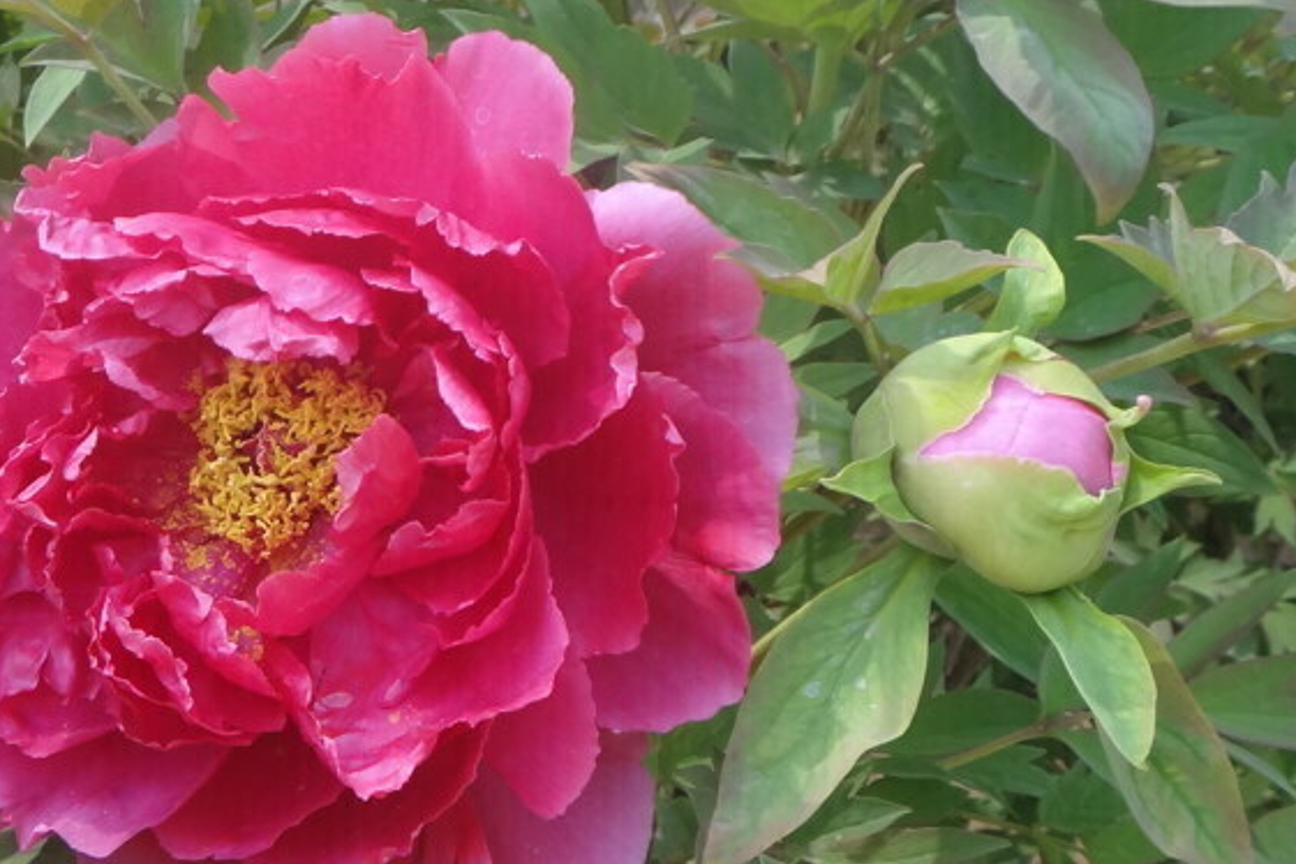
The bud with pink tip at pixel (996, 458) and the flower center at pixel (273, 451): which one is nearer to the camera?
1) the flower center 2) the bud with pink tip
2
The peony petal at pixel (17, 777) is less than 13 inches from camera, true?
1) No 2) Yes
1
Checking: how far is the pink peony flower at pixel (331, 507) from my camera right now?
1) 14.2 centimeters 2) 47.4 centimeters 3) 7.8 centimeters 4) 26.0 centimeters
2
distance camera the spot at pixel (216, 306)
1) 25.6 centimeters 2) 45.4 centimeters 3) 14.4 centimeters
2
